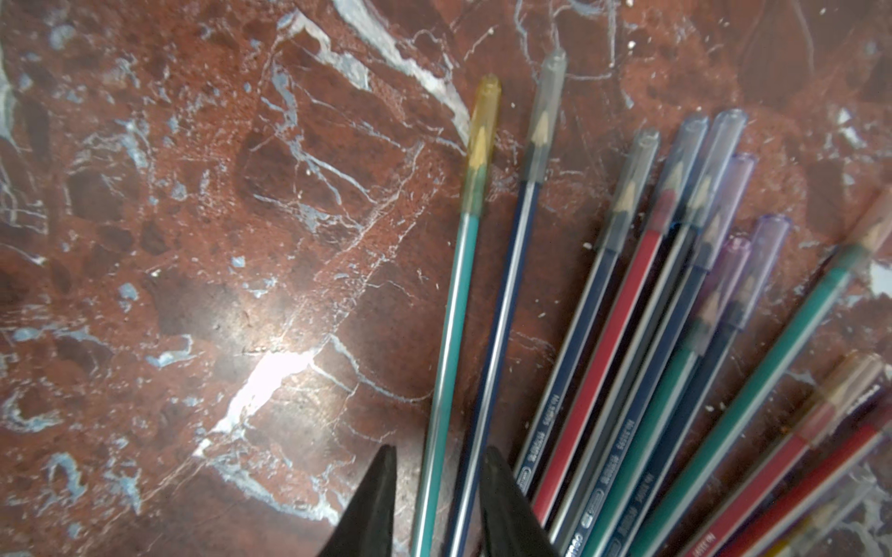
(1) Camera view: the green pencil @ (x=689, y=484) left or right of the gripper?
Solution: Right.
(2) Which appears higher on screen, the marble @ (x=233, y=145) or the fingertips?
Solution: The marble @ (x=233, y=145).
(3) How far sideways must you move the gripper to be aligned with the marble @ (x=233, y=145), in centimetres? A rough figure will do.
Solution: 7 centimetres left.
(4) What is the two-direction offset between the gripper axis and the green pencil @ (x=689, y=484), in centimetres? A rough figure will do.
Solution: 10 centimetres right; 4 centimetres down.
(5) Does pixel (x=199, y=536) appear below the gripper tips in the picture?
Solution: Yes.
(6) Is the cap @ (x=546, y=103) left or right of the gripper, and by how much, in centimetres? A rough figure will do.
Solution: 4 centimetres right.
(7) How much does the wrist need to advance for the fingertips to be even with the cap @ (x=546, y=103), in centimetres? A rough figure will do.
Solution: 7 centimetres.
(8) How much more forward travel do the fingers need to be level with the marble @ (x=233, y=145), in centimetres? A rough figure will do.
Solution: 6 centimetres.
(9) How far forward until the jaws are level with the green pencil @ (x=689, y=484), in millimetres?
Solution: 18 millimetres.
